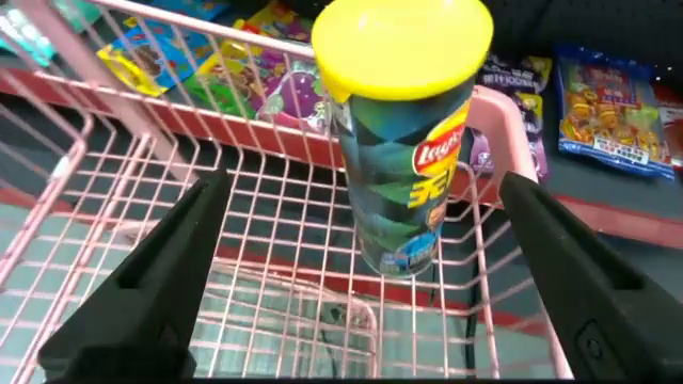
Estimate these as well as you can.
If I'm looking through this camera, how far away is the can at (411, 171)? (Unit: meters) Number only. 0.162
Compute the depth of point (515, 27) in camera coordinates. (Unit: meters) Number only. 0.565
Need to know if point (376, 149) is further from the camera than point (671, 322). Yes
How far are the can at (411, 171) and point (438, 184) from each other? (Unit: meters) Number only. 0.025
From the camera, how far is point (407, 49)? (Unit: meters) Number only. 0.128
